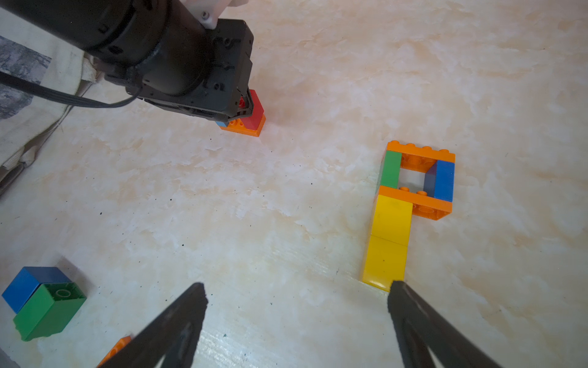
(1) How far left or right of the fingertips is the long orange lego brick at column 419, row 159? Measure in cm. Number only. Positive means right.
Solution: 13.0
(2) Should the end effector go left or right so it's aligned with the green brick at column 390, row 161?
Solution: right
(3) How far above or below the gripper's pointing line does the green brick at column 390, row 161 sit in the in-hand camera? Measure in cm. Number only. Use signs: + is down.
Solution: -0.5
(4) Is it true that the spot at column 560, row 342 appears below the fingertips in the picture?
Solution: yes
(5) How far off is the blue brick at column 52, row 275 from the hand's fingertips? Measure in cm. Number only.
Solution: 34.4
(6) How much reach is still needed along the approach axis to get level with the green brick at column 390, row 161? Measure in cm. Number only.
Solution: 13.9
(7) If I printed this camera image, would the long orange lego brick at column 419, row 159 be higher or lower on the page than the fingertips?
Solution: higher
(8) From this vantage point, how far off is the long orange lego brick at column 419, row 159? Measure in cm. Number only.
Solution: 21.9
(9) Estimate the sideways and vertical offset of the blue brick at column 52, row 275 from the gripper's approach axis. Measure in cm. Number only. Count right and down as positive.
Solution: [-30.0, 12.5]
